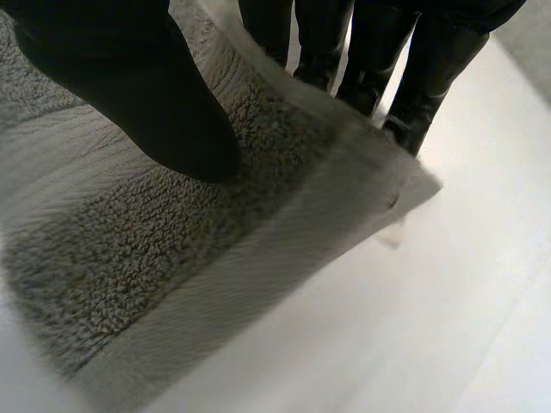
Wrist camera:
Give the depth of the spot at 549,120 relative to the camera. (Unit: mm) 484 mm
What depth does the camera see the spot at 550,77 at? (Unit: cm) 49.0 cm
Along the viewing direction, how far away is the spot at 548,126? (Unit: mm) 477 mm
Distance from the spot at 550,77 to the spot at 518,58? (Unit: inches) 2.0 in
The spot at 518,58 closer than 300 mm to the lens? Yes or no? no
